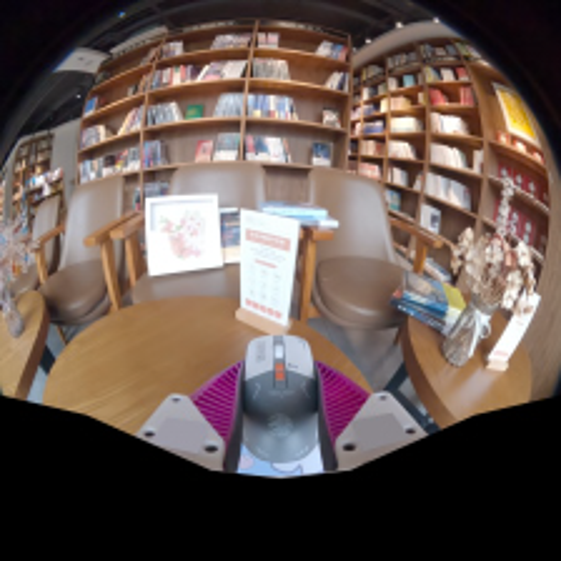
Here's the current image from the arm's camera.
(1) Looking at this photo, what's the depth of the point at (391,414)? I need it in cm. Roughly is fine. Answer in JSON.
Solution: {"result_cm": 8}
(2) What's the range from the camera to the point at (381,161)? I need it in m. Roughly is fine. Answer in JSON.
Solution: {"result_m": 2.65}
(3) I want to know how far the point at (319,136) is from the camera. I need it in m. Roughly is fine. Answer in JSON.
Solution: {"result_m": 1.70}
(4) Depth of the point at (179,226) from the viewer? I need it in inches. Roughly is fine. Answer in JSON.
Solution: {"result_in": 29}
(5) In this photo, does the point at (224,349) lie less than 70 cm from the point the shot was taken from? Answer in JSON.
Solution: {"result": true}
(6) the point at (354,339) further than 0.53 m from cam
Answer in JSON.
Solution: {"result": true}
